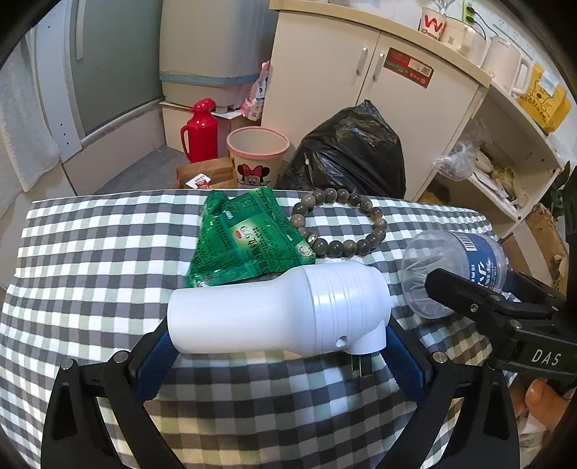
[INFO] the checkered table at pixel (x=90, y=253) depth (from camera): 0.11 metres
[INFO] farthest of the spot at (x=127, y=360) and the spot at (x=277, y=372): the spot at (x=277, y=372)
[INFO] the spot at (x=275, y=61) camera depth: 0.59 metres
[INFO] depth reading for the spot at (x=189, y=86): 0.69 metres
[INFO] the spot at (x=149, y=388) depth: 0.06 metres
